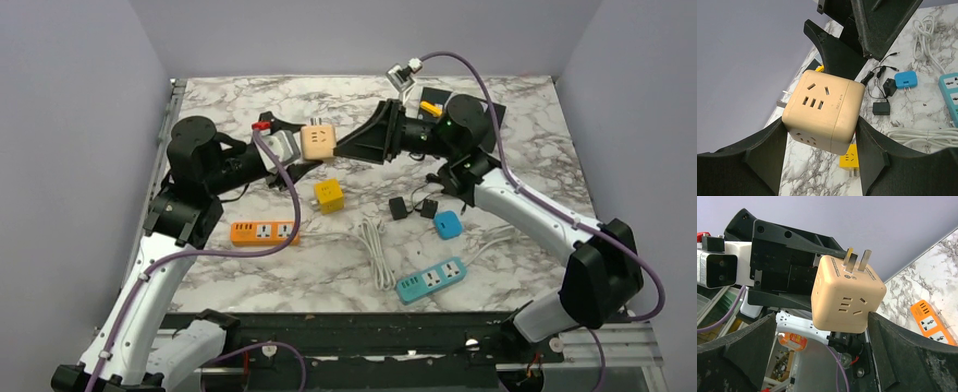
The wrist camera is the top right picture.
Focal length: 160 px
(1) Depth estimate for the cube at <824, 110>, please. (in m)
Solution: approx. 0.123 m
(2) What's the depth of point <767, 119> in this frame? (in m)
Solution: approx. 0.715 m
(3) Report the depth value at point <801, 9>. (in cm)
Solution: approx. 76.1 cm
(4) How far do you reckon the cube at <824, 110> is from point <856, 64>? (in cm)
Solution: approx. 10.7 cm
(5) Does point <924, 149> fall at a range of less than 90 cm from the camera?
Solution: yes
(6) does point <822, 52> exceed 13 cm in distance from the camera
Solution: yes
